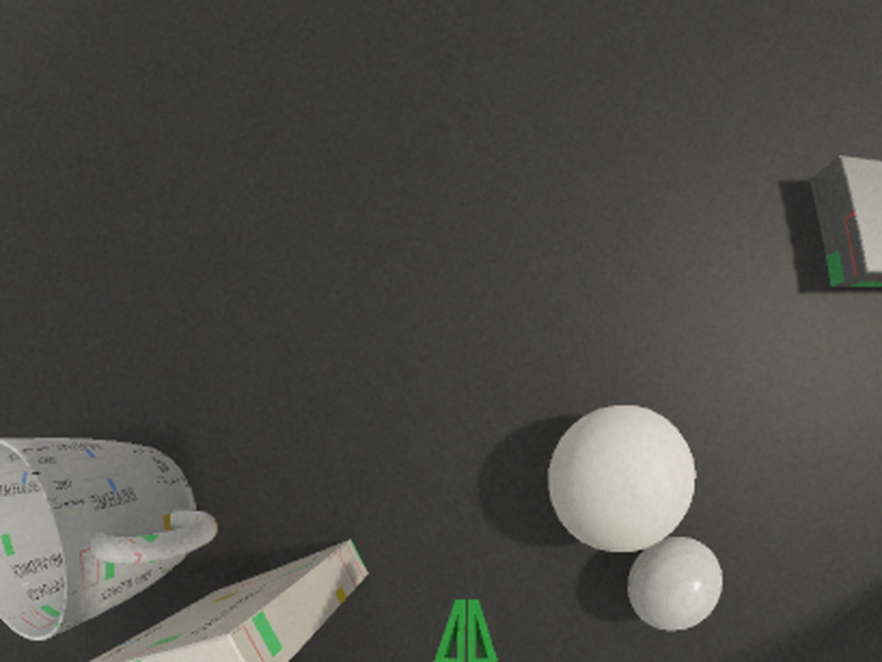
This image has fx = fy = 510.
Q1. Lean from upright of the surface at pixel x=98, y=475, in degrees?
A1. 2°.

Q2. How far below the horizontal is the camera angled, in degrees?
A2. 78°.

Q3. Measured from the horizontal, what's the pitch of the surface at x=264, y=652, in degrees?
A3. 90°.

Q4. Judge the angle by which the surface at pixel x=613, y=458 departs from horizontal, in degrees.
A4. 29°.

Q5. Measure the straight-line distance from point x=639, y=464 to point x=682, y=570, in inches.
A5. 2.1 inches.

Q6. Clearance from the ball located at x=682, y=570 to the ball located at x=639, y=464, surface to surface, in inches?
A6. 0.3 inches.

